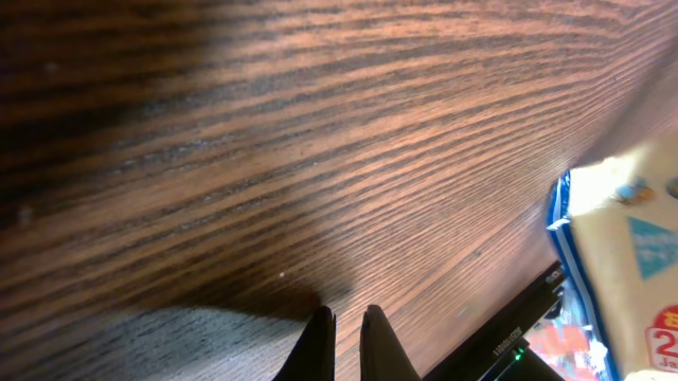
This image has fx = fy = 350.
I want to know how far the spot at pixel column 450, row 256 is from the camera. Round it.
14 cm
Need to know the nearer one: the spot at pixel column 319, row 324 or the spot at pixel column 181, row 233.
The spot at pixel column 181, row 233
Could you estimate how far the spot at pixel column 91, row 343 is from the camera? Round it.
5 cm
